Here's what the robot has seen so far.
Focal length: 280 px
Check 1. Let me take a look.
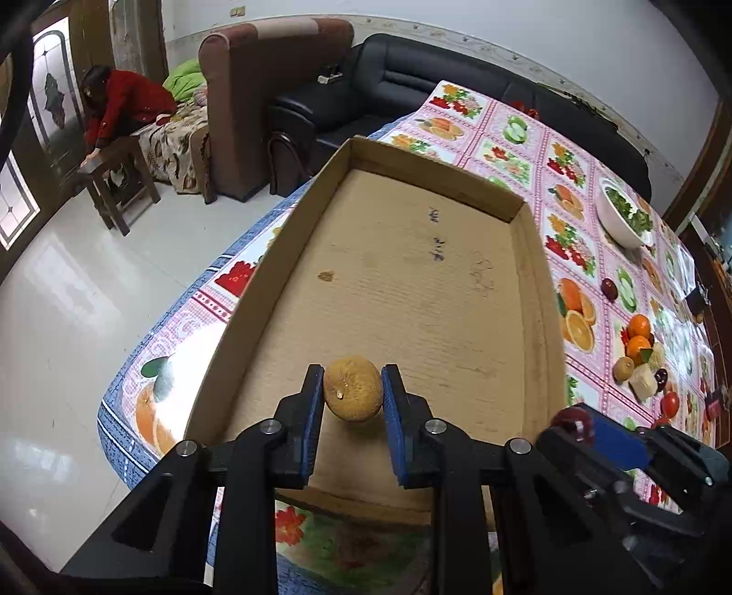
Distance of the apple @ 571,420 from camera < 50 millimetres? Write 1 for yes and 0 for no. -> 0
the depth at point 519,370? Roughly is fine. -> Roughly 186 millimetres.
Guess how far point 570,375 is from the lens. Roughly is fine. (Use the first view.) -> 191 millimetres, roughly.
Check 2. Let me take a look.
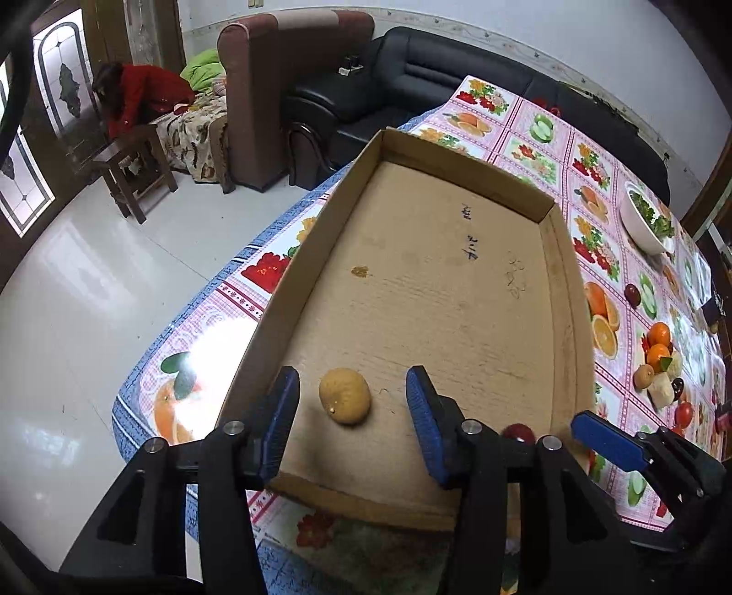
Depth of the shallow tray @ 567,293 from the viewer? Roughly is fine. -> It's about 190 millimetres away.
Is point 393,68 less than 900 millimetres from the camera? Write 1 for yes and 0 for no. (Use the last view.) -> 0
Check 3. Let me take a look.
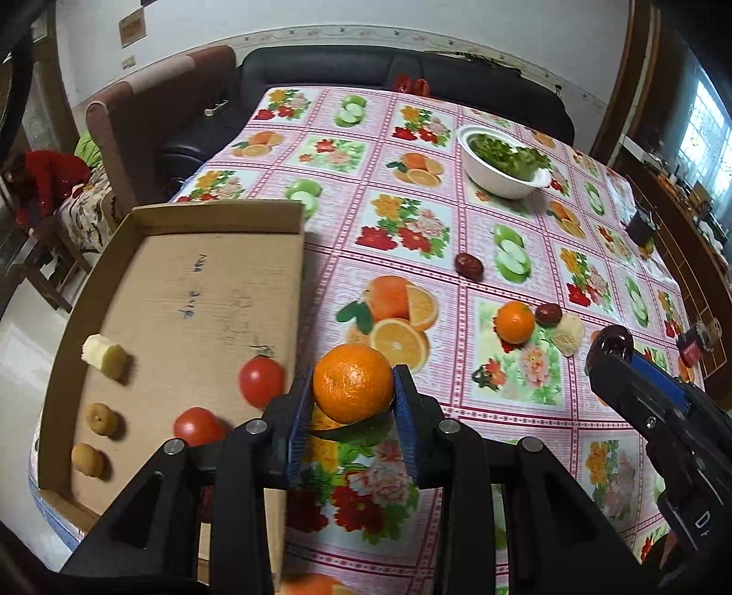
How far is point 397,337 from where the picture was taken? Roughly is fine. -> Approximately 219 millimetres.
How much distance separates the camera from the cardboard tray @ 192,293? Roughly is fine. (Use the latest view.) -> Roughly 222 millimetres from the viewpoint.
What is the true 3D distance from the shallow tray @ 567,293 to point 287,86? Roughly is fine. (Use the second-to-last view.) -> That's roughly 1369 millimetres.
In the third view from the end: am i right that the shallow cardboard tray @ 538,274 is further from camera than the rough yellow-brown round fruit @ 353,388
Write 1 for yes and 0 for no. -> 1
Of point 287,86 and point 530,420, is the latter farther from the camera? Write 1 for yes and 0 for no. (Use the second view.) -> 0
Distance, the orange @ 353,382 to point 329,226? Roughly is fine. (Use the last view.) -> roughly 213 millimetres
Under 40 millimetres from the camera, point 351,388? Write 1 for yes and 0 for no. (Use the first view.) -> 0
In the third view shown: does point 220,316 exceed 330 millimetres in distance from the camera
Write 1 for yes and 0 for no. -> 0
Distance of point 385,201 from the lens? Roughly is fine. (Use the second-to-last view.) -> I'd say 242 millimetres.
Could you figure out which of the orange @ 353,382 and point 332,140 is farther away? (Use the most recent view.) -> Point 332,140 is more distant.
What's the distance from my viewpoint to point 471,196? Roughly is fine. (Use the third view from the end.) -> Somewhere near 275 millimetres.
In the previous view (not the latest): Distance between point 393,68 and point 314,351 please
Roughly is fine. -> Just about 1605 millimetres.
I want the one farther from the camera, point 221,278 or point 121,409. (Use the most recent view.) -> Point 221,278 is further.
